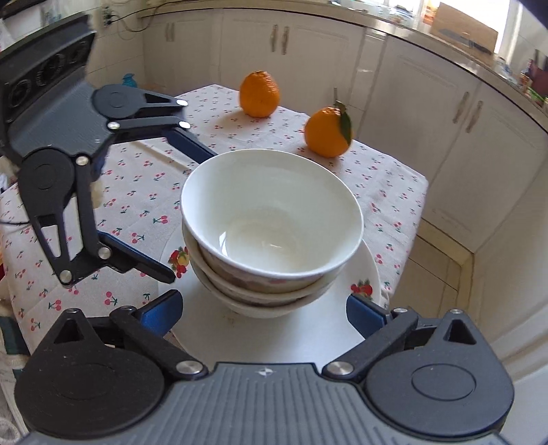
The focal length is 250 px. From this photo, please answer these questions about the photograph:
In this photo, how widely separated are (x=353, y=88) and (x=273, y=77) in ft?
1.321

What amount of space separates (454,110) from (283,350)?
0.982m

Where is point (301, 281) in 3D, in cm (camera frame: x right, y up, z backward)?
(1.7, -2.3, -12.1)

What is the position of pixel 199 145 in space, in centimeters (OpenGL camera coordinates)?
(-5.3, 7.3, -19.4)

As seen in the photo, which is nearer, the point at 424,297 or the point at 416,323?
the point at 416,323

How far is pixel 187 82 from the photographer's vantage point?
1.391m

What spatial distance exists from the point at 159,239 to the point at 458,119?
1.009 meters

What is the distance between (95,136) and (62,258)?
87 mm

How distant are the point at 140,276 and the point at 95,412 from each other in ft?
0.704

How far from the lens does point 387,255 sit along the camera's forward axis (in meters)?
0.281

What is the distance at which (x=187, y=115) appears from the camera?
0.450 metres

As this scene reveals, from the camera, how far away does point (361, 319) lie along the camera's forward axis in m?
0.109

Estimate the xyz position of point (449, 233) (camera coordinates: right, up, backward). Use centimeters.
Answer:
(84.3, 0.8, -94.9)

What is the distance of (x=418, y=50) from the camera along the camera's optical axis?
60.1 centimetres

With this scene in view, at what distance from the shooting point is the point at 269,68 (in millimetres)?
1030

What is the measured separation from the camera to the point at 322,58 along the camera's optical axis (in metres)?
0.858

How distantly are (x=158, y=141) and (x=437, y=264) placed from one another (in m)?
1.164

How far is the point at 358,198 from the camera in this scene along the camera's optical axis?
338 mm

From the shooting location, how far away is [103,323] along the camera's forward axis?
7.9 centimetres

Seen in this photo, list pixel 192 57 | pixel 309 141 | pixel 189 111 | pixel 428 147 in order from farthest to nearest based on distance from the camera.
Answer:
pixel 192 57, pixel 428 147, pixel 189 111, pixel 309 141

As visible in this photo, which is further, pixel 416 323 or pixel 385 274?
pixel 385 274

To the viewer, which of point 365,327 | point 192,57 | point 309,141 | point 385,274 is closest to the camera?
point 365,327

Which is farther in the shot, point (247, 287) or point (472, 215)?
point (472, 215)
